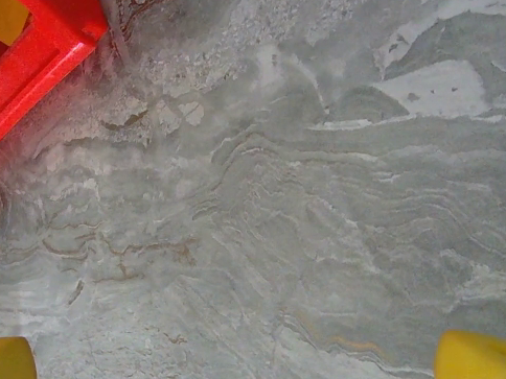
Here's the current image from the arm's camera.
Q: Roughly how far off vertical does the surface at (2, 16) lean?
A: 46 deg
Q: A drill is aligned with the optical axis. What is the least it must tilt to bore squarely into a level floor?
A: 32 deg
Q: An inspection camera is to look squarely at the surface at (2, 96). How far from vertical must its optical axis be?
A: 44 deg
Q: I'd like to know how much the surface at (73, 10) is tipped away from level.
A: 79 deg
